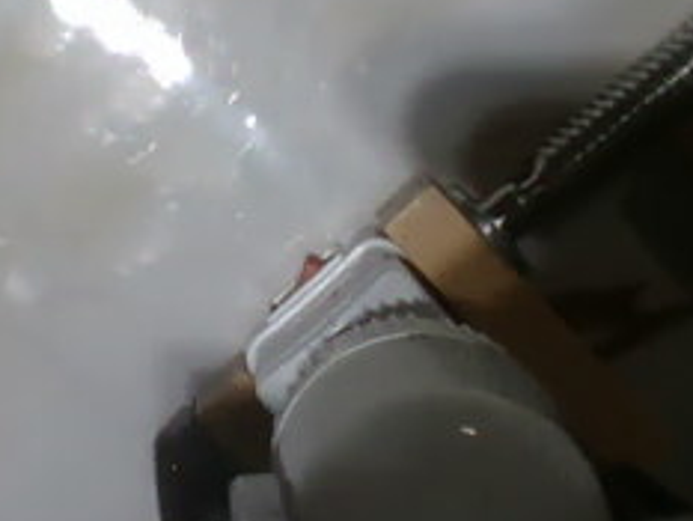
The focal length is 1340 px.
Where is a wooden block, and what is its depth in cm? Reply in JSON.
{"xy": [498, 305], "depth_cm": 27.8}
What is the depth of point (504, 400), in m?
0.193
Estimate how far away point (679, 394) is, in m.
0.304
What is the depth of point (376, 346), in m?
0.218
